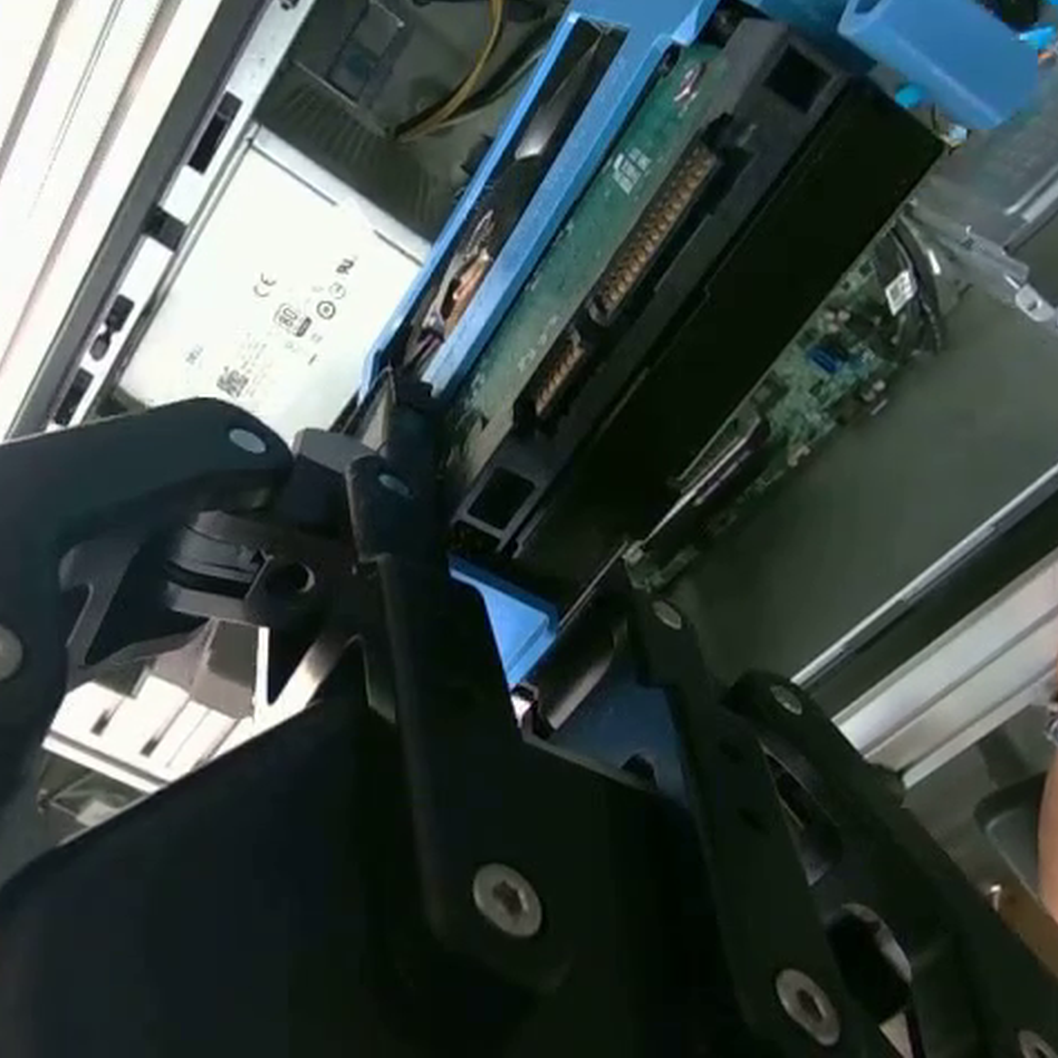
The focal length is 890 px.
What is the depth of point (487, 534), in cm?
12.6
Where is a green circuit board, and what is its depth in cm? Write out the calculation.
Position in the image: (670, 114)
Edges: (449, 465), (714, 49)
Size in pixels = √((714 − 449)² + (465 − 49)²) = 493 px
Physical size ≈ 6.5 cm
Distance from the camera = focal length × physical size / size in pixels = 890 × 6.5 / 493 = 11.7 cm
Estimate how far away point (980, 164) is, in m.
0.342
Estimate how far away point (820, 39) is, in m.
0.099
